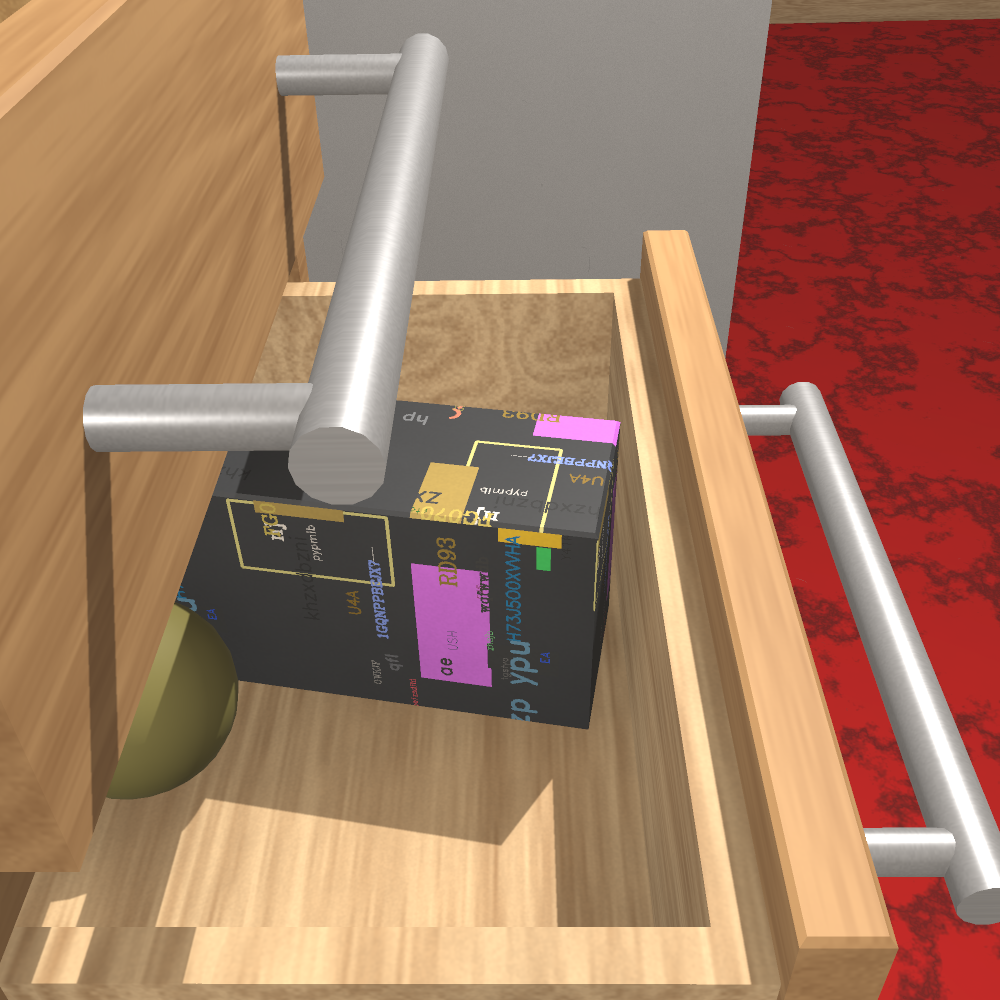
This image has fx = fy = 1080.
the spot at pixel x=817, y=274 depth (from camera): 218cm
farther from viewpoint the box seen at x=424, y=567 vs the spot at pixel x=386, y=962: the box seen at x=424, y=567
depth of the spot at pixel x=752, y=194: 250cm
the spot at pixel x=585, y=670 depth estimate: 24cm
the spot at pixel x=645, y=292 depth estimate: 29cm
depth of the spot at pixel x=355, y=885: 22cm
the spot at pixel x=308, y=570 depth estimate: 23cm
